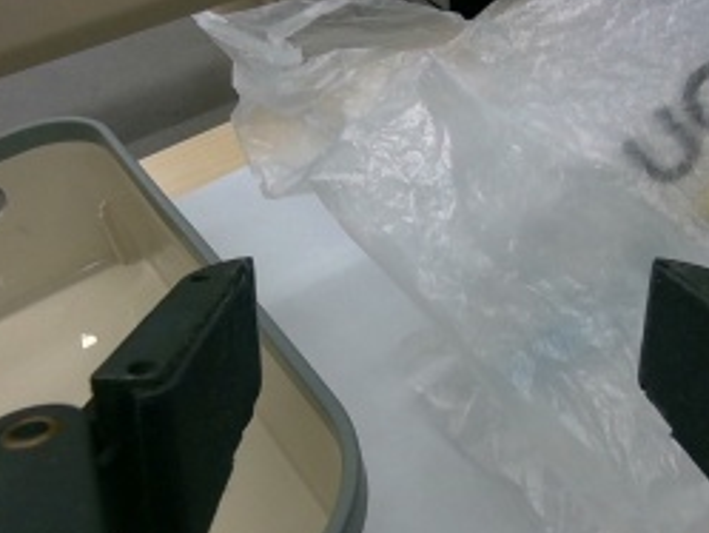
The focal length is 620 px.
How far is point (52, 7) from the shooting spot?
141.0cm

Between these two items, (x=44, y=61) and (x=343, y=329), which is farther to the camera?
(x=44, y=61)

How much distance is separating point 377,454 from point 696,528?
4.77 inches

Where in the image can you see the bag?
(656, 200)

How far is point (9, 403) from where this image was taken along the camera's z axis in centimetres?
29.7

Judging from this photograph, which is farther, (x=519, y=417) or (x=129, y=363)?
(x=519, y=417)

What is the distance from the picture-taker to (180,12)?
1565 mm

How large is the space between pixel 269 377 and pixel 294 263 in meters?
0.136

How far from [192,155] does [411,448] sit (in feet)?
1.001

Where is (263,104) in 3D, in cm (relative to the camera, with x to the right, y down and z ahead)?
(-4.1, -7.3, 28.2)

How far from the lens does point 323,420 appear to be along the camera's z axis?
173 millimetres

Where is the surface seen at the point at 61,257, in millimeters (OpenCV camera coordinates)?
(-157, -5, 344)

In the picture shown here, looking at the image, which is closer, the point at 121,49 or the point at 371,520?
the point at 371,520

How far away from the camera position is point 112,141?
0.940 ft

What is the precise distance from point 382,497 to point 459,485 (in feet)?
0.099

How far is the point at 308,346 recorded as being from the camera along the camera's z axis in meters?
0.300

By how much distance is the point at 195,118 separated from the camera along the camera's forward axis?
1.892 meters

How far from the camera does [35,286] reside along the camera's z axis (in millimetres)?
344
